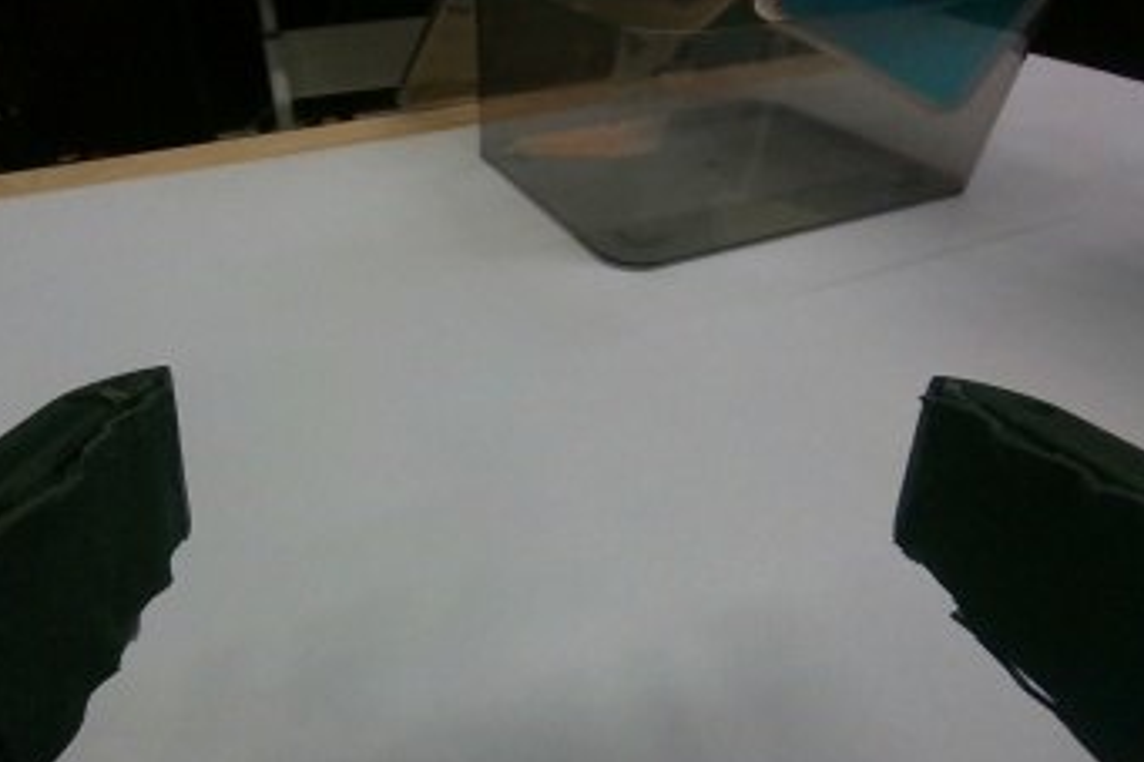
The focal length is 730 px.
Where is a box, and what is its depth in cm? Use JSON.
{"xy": [726, 109], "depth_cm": 28.4}
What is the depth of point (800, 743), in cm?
15.8
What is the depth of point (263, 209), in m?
0.370
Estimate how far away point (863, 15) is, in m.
0.284
